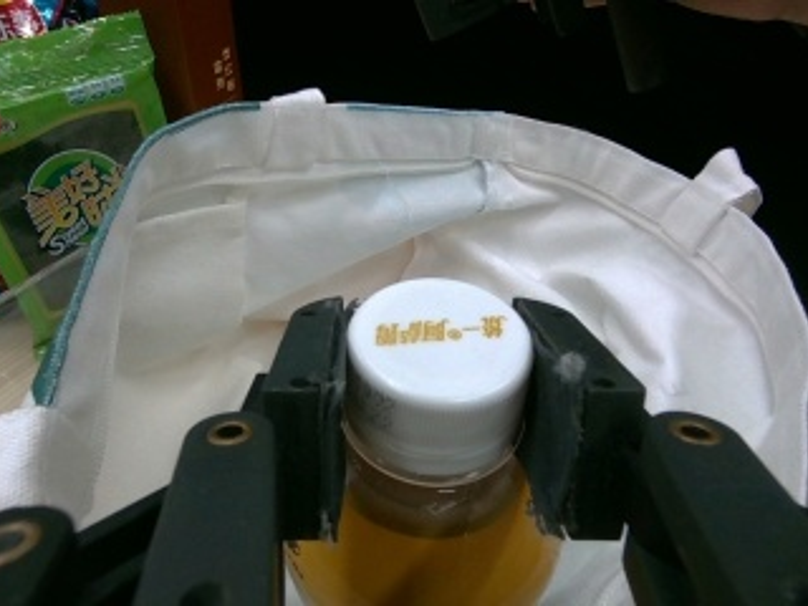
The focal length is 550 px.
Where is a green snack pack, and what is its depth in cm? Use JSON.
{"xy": [31, 112], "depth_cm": 24.8}
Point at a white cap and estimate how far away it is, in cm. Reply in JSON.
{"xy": [438, 334], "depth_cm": 9.0}
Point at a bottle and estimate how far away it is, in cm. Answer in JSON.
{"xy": [440, 541], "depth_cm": 8.8}
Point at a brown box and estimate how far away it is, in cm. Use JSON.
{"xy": [188, 23], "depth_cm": 27.8}
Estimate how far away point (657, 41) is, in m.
0.312
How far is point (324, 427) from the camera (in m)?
0.076
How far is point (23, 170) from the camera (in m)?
0.259
